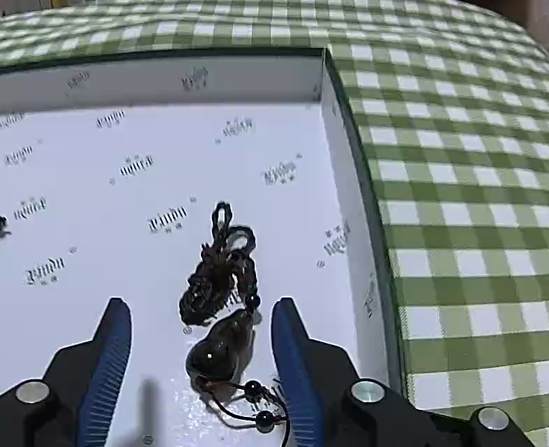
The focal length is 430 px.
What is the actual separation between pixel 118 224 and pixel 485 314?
0.168m

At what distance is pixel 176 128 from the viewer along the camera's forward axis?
233mm

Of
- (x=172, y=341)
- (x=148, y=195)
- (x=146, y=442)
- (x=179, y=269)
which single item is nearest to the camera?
(x=146, y=442)

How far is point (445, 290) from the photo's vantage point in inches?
6.82

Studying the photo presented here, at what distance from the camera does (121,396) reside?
0.448 feet

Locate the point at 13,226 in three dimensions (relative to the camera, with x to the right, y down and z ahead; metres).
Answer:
(-0.126, 0.003, 0.182)

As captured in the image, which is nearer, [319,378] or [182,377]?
[319,378]

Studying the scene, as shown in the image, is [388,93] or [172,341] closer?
[172,341]

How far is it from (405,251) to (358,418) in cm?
12.3

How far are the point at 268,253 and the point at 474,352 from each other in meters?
0.097

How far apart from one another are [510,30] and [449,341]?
0.422 meters

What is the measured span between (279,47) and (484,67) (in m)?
0.182

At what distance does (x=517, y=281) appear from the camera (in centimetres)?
17.7

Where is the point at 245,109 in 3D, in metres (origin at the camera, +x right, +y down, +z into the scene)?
(-0.016, -0.066, 0.245)

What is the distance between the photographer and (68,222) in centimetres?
18.6

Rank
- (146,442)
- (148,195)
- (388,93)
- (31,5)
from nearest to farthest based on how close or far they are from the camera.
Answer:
(146,442) → (148,195) → (388,93) → (31,5)

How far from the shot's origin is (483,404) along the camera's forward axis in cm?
14.0

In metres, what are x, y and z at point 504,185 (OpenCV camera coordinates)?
(0.131, -0.019, 0.217)

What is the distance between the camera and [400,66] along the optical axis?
28.5 centimetres

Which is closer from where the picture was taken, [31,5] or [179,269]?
[179,269]

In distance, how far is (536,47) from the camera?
391 millimetres

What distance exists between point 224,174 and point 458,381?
0.143 meters

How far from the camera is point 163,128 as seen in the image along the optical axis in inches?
9.15
